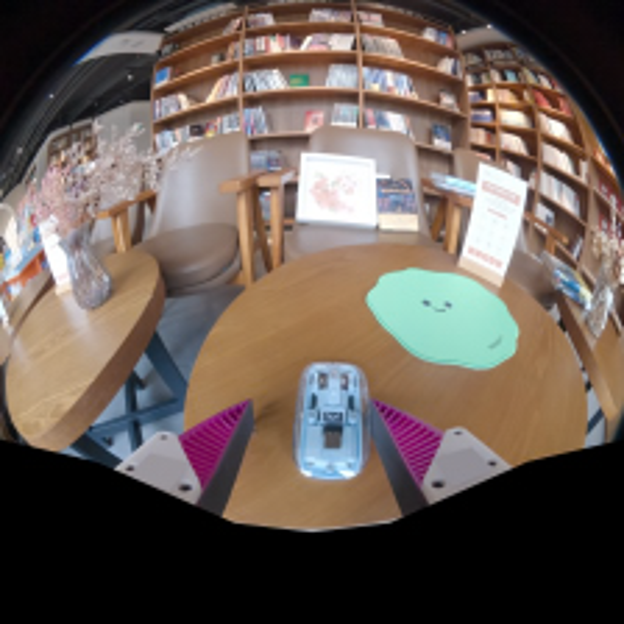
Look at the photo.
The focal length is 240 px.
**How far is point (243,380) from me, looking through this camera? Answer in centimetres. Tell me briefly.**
From where the picture was taken, point (243,380) is about 23.0 centimeters away.

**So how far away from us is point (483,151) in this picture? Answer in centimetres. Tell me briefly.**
In this image, the depth of point (483,151) is roughly 221.9 centimeters.

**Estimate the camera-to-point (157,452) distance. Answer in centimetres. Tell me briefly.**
From the lens, point (157,452) is about 7.6 centimeters away.

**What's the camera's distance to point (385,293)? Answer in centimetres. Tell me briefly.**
Point (385,293) sits 33.9 centimeters from the camera.

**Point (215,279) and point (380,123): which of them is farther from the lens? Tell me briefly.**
Depth comparison of point (215,279) and point (380,123): the farther is point (380,123).

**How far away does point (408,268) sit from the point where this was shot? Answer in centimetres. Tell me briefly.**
The range from the camera to point (408,268) is 40.2 centimeters.

